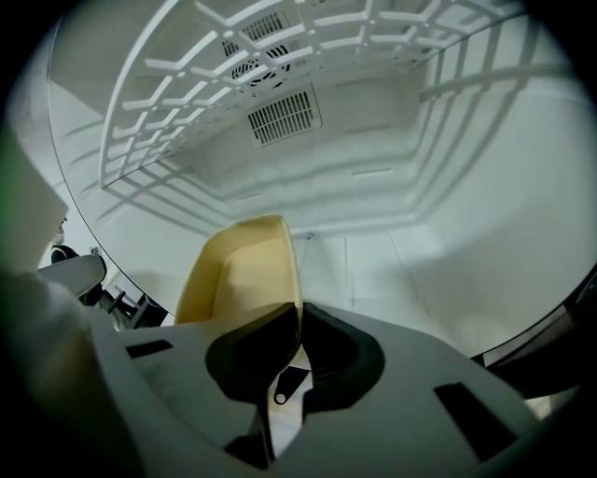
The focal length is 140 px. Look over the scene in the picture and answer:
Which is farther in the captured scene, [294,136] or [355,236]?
[355,236]

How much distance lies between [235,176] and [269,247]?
0.15 metres

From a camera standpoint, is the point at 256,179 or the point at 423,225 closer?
the point at 423,225

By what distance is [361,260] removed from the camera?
17.6cm

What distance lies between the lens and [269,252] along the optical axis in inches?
6.94

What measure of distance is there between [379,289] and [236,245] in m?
0.19

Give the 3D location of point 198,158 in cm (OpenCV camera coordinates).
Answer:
(-18.5, -14.1, 20.7)

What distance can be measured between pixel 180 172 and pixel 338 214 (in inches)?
11.15

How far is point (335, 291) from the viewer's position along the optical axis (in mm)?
157

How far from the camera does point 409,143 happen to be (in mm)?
138

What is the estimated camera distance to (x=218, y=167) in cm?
22.2

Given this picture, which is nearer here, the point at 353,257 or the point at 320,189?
the point at 353,257

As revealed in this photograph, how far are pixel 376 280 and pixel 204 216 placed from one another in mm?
296

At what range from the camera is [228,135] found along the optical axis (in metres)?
0.18

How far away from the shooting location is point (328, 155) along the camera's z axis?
7.17 inches

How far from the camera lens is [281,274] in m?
0.15

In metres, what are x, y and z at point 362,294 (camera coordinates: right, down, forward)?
(0.069, 0.065, 0.142)

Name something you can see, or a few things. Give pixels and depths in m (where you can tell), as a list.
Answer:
- wire shelf [233,56]
- yellow container [242,272]: 0.170 m
